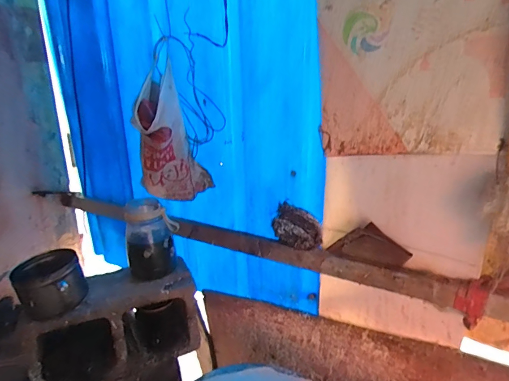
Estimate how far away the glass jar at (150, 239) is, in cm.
88.7
